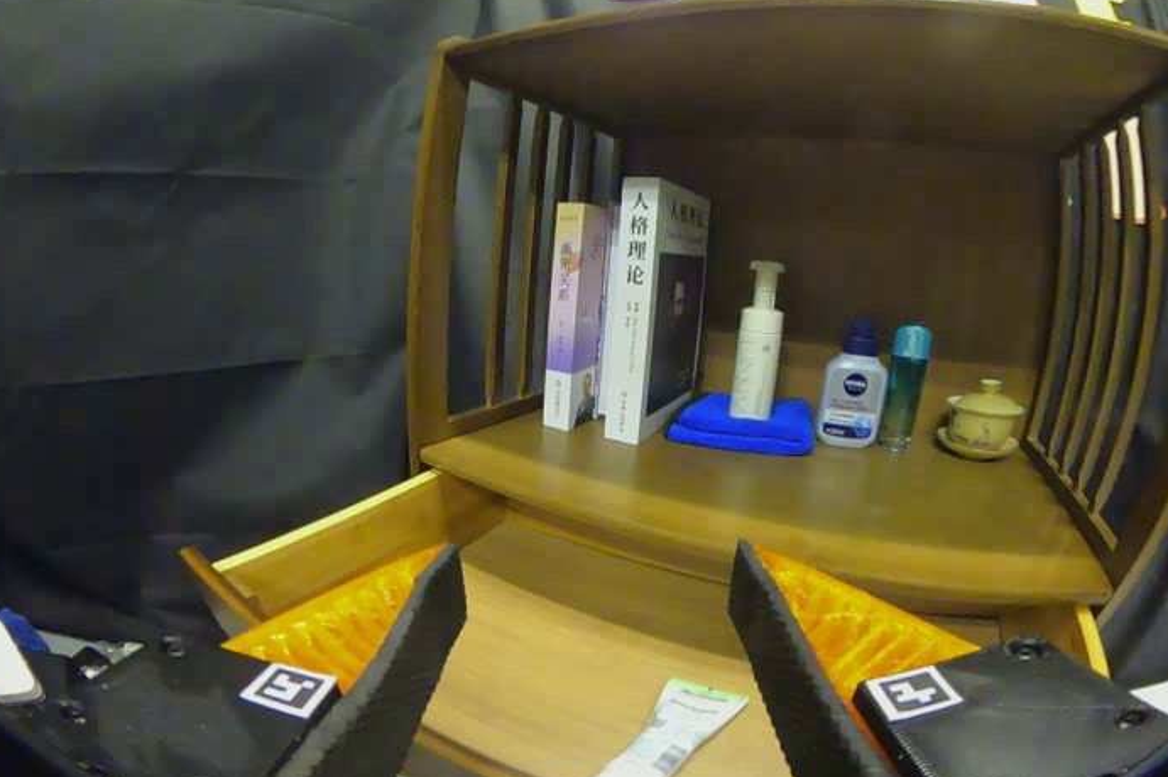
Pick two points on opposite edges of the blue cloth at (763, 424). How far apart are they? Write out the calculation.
Actual span ≈ 12.5 cm
Opposite edges: (676, 419), (811, 428)
Apparent span = √((811 − 676)² + (428 − 419)²) = 135 px
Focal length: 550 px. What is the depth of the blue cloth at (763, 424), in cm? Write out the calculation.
Depth = focal length × actual span ÷ apparent span = 550 × 12.5 ÷ 135 = 50.9 cm
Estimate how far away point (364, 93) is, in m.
0.915
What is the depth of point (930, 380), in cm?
54.5
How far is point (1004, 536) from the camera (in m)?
0.289
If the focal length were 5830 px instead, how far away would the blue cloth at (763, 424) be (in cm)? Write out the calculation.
Depth = focal length × actual span ÷ apparent span = 5830 × 12.5 ÷ 135 = 539.8 cm
